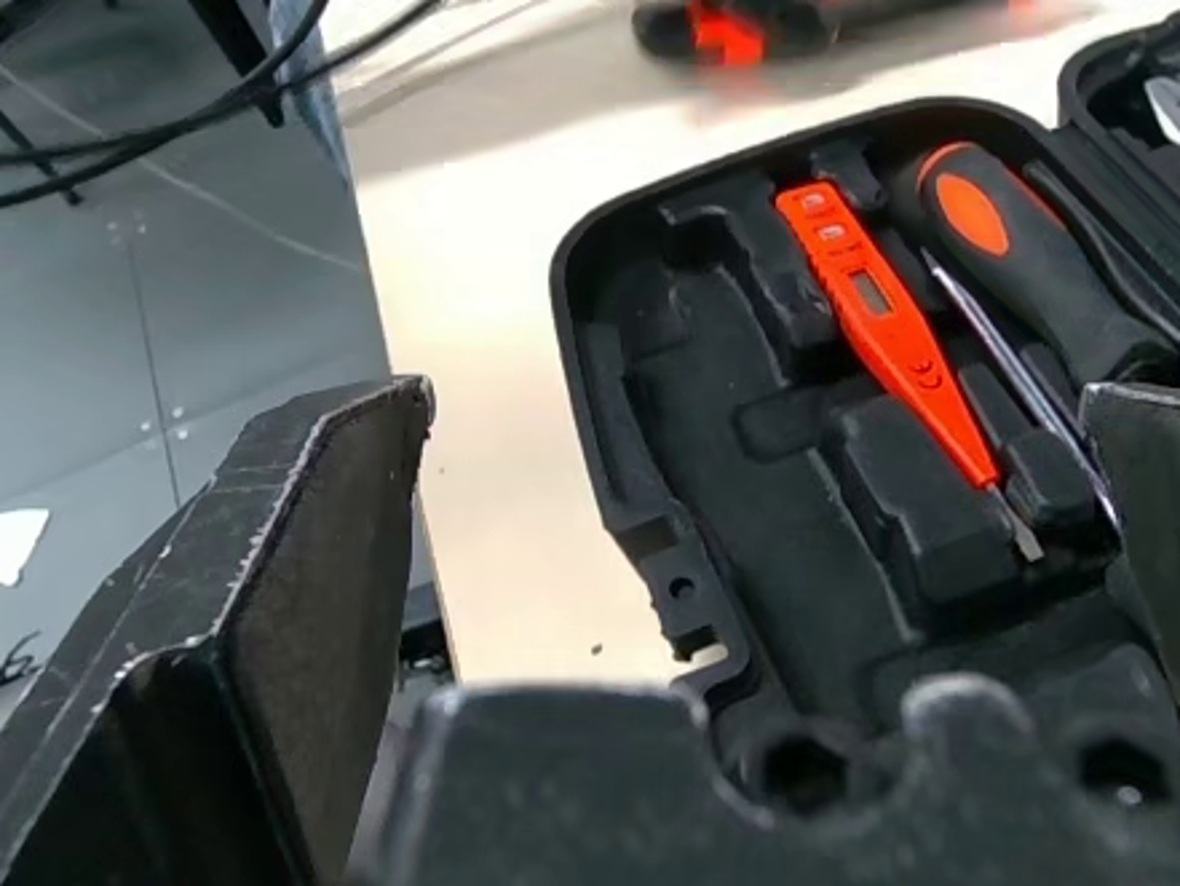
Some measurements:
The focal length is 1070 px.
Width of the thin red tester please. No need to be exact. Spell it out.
two centimetres
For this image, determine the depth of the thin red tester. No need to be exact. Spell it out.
twenty-five centimetres
